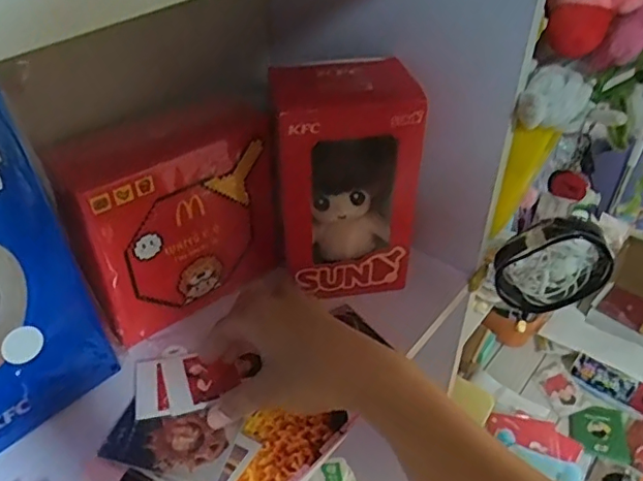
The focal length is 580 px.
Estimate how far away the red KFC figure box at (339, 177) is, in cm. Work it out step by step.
Edge pixels: (345, 59), (366, 293)
Real size: about 19.3 cm
Size in the image = sqrt((366 - 345)^2 + (293 - 59)^2) = 235 px
Depth = focal length * real size / size in the image = 580 * 19.3 / 235 = 47.6 cm
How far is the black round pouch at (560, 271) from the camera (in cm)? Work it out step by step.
Edge pixels: (495, 290), (605, 240)
Real size: about 10.7 cm
Size in the image = sqrt((605 - 495)^2 + (290 - 240)^2) = 121 px
Depth = focal length * real size / size in the image = 580 * 10.7 / 121 = 51.3 cm
